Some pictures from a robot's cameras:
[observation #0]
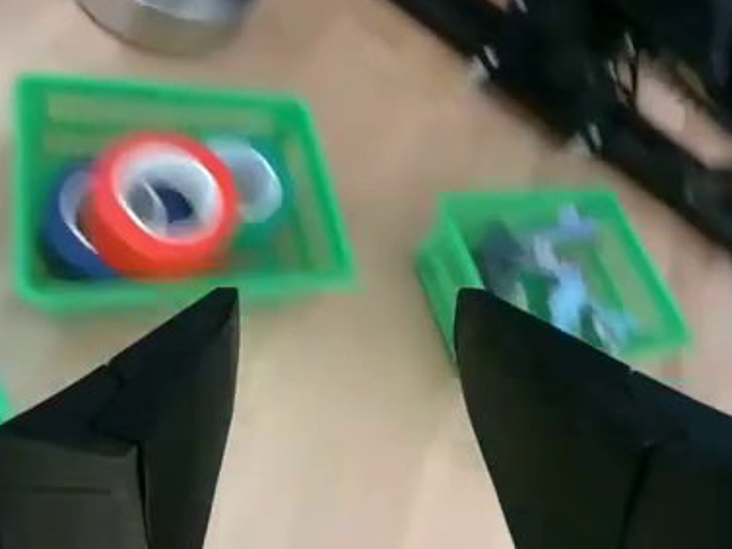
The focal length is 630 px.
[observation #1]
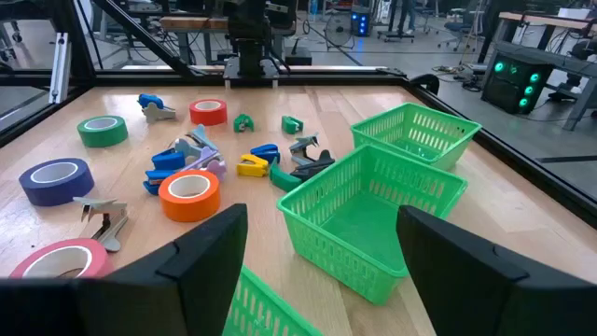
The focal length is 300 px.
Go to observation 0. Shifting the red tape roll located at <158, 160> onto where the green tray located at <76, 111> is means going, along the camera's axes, 49 millimeters left, 27 millimeters up and 42 millimeters forward.
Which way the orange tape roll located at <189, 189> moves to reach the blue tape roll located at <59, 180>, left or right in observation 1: left.
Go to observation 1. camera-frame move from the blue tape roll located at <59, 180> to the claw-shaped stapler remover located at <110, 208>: 79 millimeters right, 24 millimeters down and 38 millimeters back
